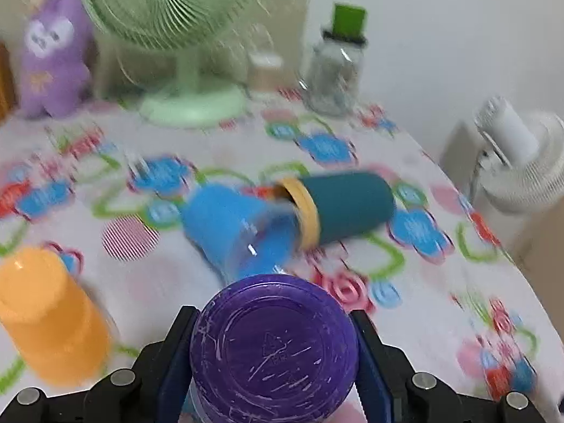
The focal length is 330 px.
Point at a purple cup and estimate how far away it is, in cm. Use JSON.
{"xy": [273, 344], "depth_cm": 9.6}
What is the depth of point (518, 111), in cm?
72.6
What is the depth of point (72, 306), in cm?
15.9
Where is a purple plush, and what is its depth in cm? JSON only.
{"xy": [53, 73], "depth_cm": 39.6}
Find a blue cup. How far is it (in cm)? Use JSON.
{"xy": [243, 234], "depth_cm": 21.2}
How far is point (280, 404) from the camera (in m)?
0.09
